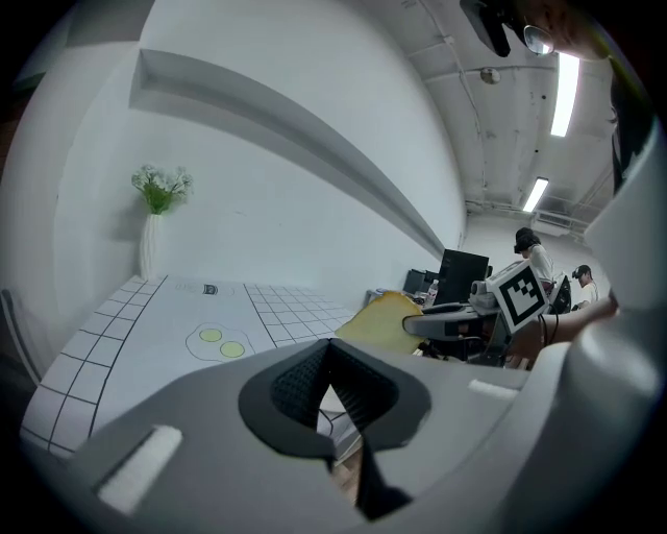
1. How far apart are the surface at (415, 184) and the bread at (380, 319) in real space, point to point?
I'd say 1192 millimetres.
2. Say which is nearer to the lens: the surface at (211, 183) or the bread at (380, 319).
Should be the bread at (380, 319).
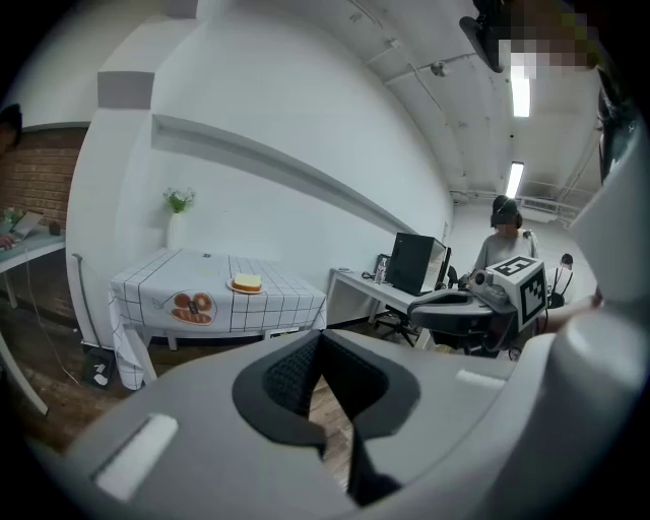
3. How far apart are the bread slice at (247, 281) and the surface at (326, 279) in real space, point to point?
I'd say 858 millimetres.
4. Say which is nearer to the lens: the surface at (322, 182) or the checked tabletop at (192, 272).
Should be the checked tabletop at (192, 272).
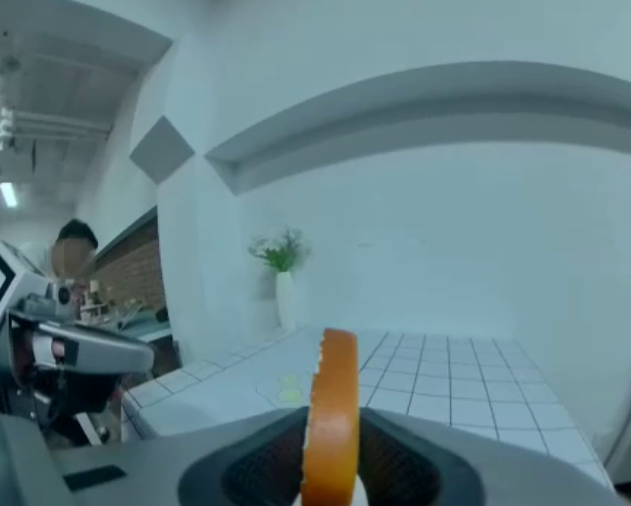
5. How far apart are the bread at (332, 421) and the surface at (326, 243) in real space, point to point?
I'd say 648 millimetres.
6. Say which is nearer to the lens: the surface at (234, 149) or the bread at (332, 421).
Should be the bread at (332, 421).
